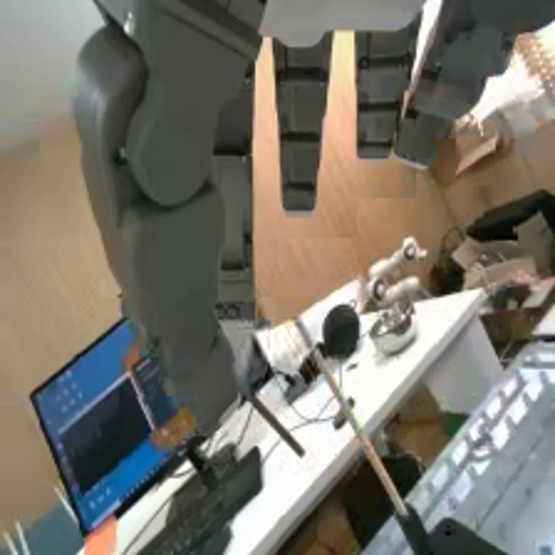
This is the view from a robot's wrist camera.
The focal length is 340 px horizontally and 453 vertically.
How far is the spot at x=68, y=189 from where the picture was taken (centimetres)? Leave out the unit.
248.5
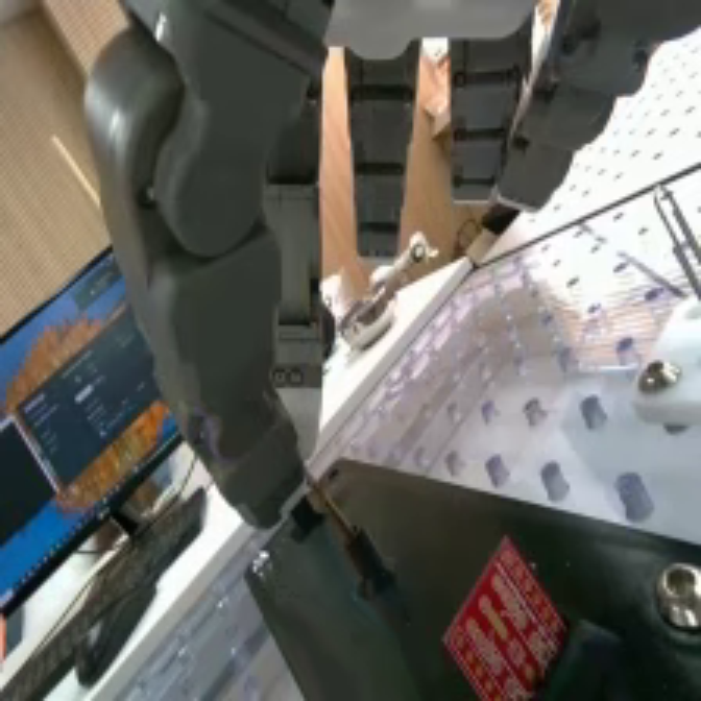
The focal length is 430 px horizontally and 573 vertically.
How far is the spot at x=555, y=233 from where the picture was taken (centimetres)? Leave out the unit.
29.6
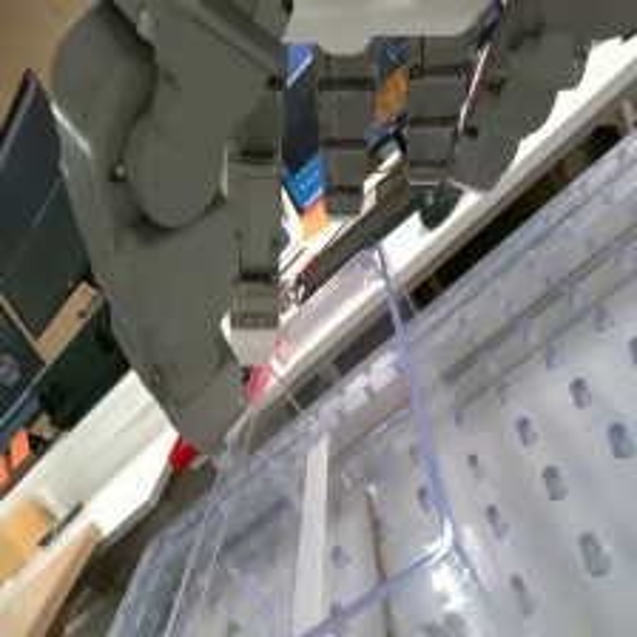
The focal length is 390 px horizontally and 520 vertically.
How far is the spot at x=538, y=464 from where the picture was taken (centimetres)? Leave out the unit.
15.2
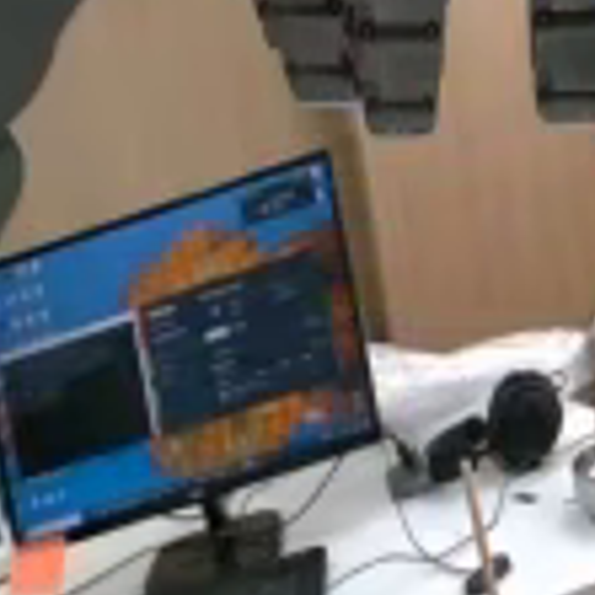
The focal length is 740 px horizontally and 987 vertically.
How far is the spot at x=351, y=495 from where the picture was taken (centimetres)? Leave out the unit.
114.5
